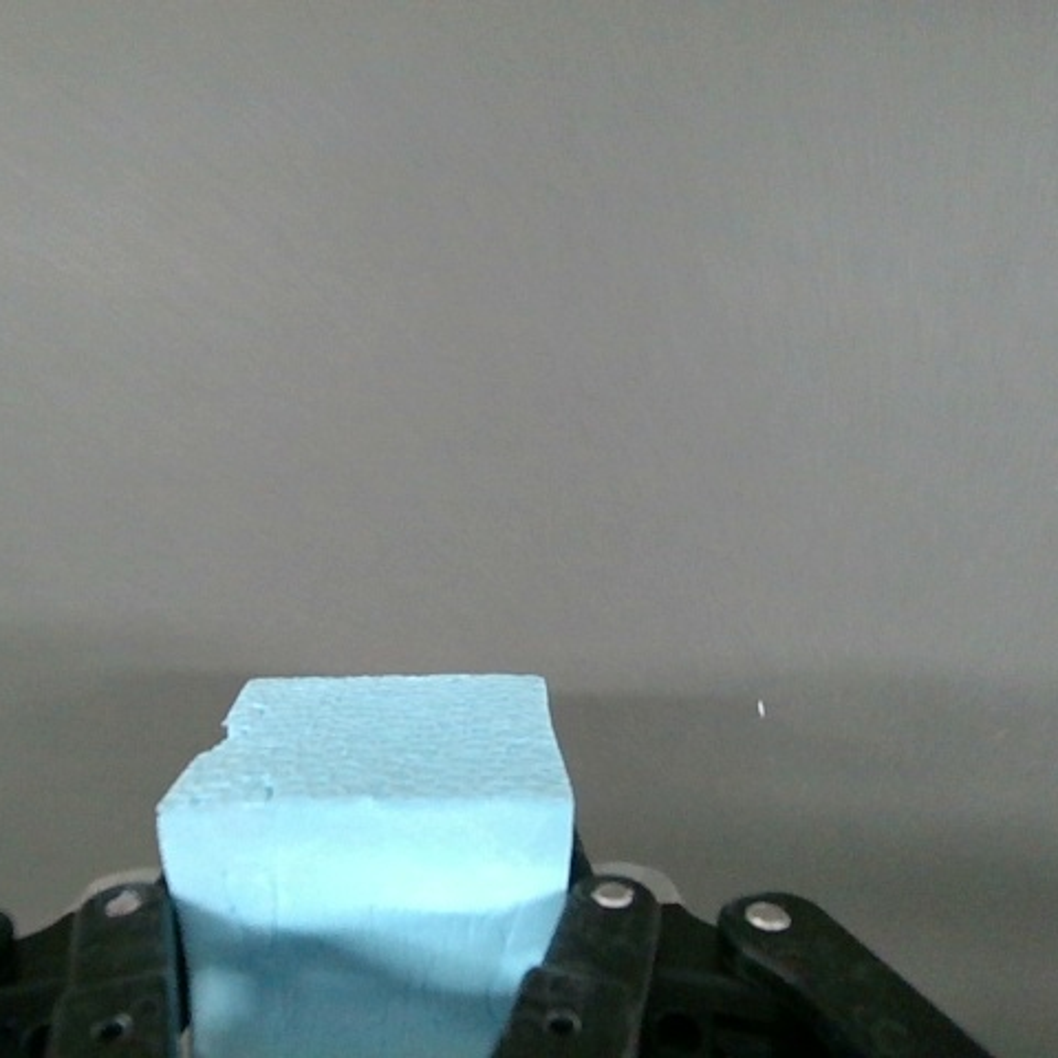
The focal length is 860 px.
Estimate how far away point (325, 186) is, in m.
0.250
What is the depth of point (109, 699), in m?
0.265
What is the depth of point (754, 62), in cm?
24.3
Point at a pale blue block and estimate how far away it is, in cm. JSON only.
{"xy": [364, 849], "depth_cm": 11.3}
